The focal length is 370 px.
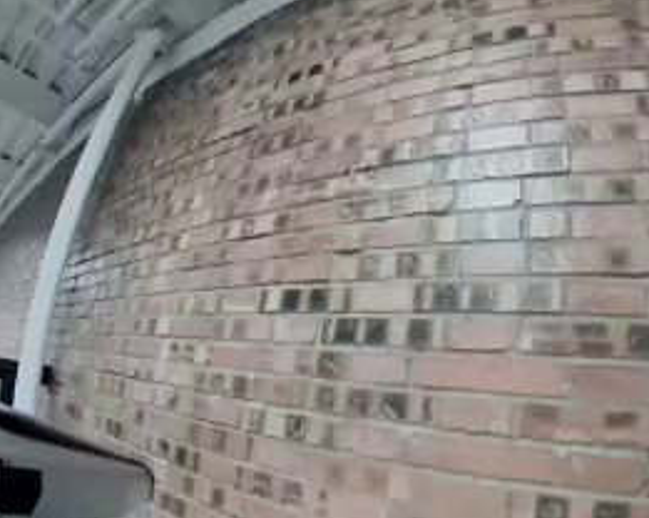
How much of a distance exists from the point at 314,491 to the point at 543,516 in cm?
38.5

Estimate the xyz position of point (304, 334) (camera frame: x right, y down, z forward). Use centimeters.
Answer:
(-4.0, 14.2, 71.8)

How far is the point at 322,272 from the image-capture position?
74.9 centimetres

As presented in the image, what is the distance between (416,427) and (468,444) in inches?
3.44

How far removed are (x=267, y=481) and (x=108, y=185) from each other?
158.1cm

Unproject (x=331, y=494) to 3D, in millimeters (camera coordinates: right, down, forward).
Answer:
(-5, 389, 560)

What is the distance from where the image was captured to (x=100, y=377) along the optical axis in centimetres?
118.6

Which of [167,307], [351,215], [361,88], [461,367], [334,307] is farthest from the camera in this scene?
[167,307]

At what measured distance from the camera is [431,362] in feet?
1.79

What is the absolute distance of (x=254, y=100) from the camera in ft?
3.91

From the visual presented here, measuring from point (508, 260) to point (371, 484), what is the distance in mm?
423

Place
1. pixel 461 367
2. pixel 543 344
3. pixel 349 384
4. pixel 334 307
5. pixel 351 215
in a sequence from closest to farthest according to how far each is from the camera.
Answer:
pixel 543 344 → pixel 461 367 → pixel 349 384 → pixel 334 307 → pixel 351 215

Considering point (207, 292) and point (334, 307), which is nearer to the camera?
point (334, 307)

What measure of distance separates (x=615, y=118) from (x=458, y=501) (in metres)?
0.69

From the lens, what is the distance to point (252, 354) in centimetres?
78.3

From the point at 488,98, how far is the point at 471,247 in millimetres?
335

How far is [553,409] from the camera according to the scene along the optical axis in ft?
1.35

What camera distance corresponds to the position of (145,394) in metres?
0.98

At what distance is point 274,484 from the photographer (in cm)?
63.7

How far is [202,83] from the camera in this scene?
1.51 metres

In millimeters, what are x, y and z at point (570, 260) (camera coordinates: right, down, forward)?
(359, -10, 479)

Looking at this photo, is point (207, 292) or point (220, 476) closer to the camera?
point (220, 476)

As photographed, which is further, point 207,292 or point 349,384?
point 207,292
